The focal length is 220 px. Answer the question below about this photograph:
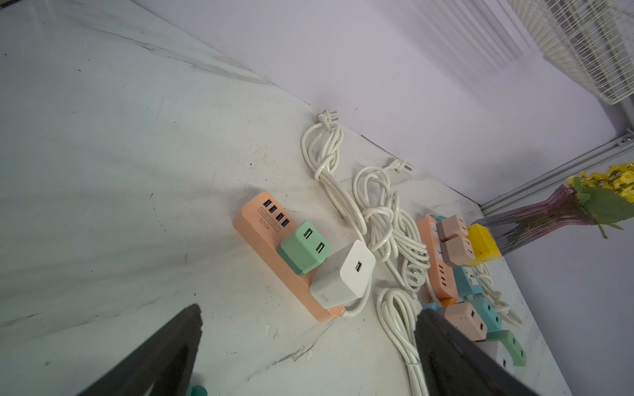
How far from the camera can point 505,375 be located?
0.202 feet

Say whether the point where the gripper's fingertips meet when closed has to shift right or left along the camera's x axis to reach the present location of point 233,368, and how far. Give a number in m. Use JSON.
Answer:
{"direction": "left", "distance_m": 0.072}

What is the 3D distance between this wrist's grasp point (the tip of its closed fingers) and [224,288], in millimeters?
167

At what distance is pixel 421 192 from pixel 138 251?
601 mm

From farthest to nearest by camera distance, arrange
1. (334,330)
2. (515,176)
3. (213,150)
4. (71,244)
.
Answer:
(515,176)
(213,150)
(334,330)
(71,244)

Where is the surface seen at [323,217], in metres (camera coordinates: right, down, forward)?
(0.018, 0.033, 0.355)

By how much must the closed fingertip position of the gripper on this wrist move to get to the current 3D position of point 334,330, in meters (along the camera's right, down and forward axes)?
(0.028, 0.105, 0.178)

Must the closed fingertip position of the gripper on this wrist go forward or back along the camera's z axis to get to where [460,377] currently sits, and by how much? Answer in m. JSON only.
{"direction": "back", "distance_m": 0.022}

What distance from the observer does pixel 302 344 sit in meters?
0.244

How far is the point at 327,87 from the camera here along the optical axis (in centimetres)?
46.6

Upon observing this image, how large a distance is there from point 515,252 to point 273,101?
83.5 centimetres

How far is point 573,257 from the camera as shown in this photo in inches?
23.44

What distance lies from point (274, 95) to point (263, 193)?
0.250 meters

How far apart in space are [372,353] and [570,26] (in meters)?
0.565

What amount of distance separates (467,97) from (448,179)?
273mm

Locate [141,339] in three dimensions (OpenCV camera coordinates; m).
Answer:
(-0.138, 0.110, 0.179)

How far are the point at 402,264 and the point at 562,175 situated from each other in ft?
2.112

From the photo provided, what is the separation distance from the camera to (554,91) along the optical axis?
0.477 meters

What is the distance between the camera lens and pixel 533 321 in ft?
1.919

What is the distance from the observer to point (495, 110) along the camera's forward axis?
510 millimetres

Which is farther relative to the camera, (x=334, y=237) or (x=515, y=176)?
(x=515, y=176)

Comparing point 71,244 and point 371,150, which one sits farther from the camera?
point 371,150

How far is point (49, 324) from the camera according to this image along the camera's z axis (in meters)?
0.158

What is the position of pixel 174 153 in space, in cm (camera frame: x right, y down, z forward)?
(-16.8, -4.7, 27.2)

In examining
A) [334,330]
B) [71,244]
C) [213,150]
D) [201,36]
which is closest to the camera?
[71,244]

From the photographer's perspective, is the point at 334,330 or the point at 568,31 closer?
the point at 334,330

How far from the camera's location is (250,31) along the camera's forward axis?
38.9 cm
